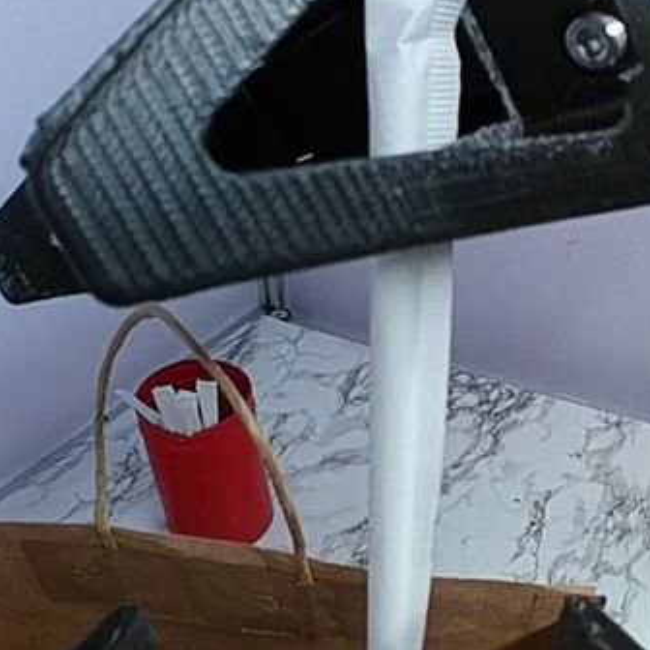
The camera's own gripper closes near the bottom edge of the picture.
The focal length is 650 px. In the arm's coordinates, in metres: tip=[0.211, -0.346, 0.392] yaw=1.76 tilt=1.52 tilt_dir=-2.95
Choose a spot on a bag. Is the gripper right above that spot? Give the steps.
Bag: pixel (260, 627)
Going straight down, the gripper lands at: (352, 637)
Error right in the image: about -0.038 m
Error up in the image: about 0.082 m
Image right, in the arm's axes = (cos(yaw), sin(yaw)) = (cos(1.76), sin(1.76)) = (-0.188, 0.982)
Image up, in the arm's axes = (-sin(yaw), cos(yaw)) = (-0.982, -0.188)
Move = error right * image right + error up * image up = -0.038 * (-0.188, 0.982) + 0.082 * (-0.982, -0.188) = (-0.073, -0.053) m
Target = tip + move = (0.211, -0.346) + (-0.073, -0.053) = (0.138, -0.399) m
Length of the move = sqrt((-0.073)^2 + (-0.053)^2) = 0.090 m
Lined up (within 0.02 m)? 0.090 >= 0.02, so no
